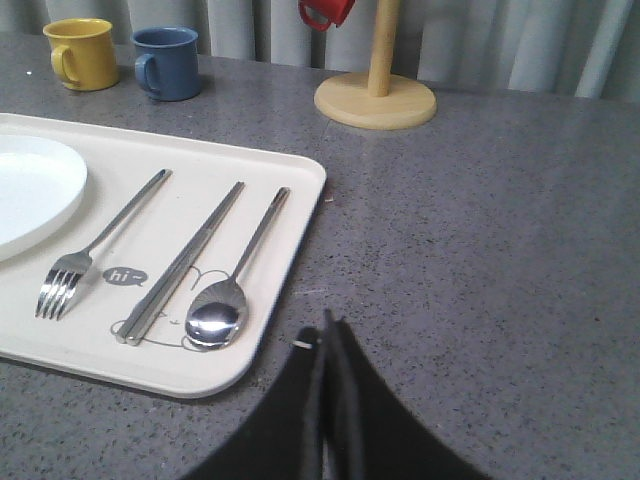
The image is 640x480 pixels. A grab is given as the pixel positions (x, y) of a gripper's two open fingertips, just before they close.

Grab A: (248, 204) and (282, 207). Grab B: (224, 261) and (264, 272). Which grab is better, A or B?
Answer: B

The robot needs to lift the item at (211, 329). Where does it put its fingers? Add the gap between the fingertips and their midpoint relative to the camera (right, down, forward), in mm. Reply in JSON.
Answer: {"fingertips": [[232, 250], [268, 260]], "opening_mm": 30, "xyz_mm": [-50, 20, 368]}

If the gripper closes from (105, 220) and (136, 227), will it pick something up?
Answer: Yes

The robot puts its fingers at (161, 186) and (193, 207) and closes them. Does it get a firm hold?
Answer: No

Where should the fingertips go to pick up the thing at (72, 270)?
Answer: [[91, 235], [124, 241]]

